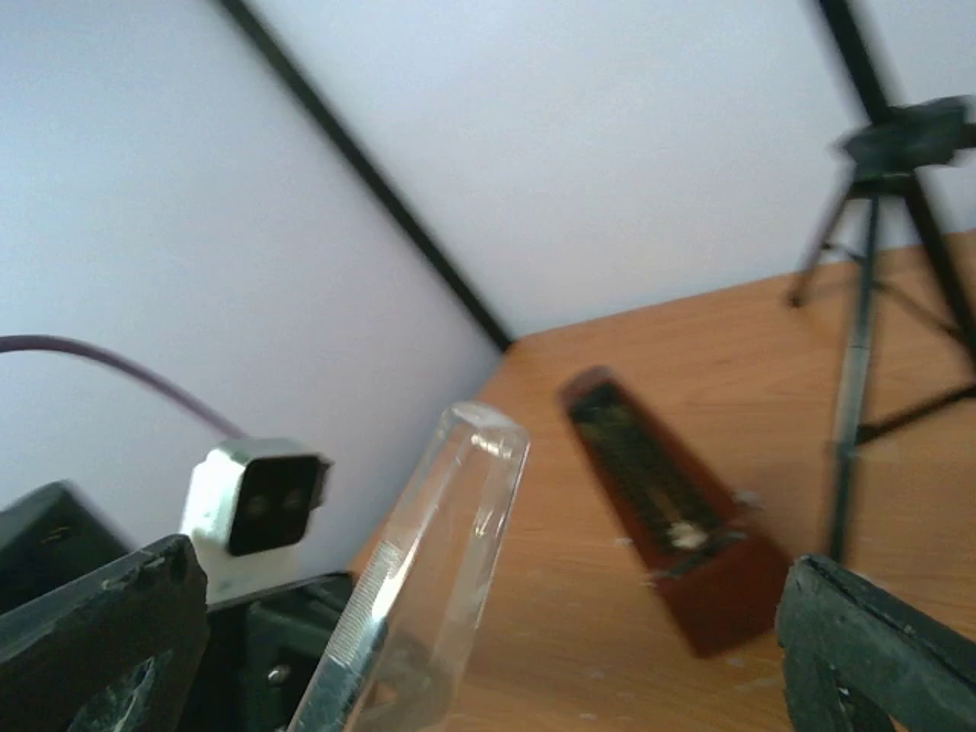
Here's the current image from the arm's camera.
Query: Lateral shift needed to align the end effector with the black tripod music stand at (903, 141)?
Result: Right by 0.205 meters.
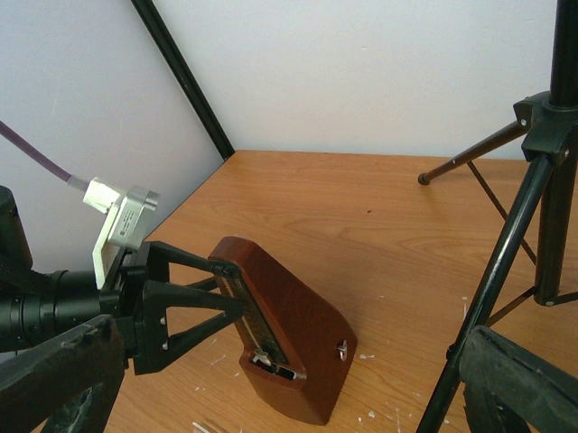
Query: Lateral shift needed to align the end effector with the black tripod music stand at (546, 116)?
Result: Right by 0.156 meters.
